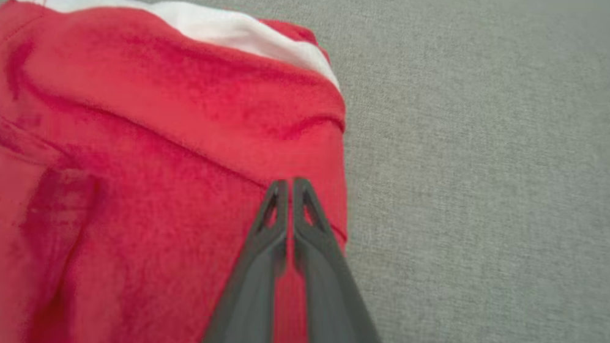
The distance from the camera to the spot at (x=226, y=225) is 4.3 in.
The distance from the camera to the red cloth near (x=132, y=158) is 4.3 in.
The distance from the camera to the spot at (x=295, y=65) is 5.0 in.
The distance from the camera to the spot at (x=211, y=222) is 4.3 in.
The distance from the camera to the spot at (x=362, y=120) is 6.9 in.
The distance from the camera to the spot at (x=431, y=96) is 7.4 in.
